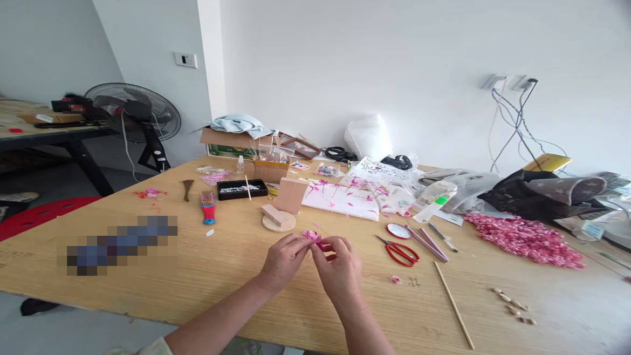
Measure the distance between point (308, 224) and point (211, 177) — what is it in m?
0.449

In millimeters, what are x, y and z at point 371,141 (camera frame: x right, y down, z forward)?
(351, -303, 1154)

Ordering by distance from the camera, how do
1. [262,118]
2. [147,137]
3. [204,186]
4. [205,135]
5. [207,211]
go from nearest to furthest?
1. [207,211]
2. [204,186]
3. [205,135]
4. [147,137]
5. [262,118]

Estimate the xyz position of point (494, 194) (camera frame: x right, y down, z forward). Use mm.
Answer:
(818, 110, 874)

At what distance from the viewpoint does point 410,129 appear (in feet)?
3.979

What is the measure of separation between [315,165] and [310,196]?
1.231 ft

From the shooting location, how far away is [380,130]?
3.899 feet

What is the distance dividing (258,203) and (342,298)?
39.8cm

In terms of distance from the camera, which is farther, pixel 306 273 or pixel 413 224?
pixel 413 224

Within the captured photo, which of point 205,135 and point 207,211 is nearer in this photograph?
point 207,211

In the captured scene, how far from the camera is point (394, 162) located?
1.158m

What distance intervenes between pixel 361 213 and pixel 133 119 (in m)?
1.254

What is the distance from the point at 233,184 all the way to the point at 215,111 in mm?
828

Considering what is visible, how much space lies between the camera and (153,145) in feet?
3.024

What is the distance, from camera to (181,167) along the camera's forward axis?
66.5 centimetres

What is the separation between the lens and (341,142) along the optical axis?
1.276 metres

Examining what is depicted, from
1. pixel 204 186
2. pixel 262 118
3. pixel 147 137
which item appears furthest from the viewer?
pixel 262 118

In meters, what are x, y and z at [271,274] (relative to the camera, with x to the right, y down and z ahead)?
(-0.069, 0.197, 0.246)

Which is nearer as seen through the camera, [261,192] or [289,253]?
[289,253]

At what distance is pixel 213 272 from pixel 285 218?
0.217 m

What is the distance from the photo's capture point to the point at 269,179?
66.9 cm

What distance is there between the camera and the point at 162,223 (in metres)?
0.365

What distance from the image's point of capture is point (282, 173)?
65.3cm
